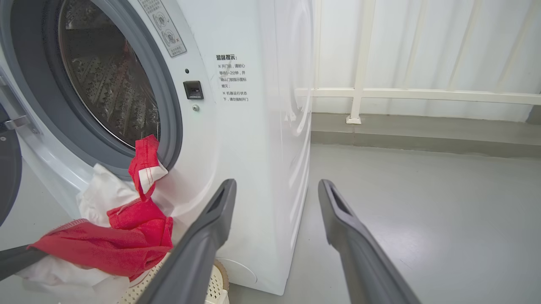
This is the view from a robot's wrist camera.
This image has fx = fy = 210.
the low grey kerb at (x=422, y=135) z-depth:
84.6 cm
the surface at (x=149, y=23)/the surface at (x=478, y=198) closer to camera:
The surface at (x=149, y=23)
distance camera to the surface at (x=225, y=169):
26.7 cm
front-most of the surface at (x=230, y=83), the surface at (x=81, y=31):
The surface at (x=230, y=83)
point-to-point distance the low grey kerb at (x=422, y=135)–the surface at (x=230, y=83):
93.5 cm
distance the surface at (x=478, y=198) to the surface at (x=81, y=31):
114.3 cm
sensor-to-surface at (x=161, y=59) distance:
23.4 cm
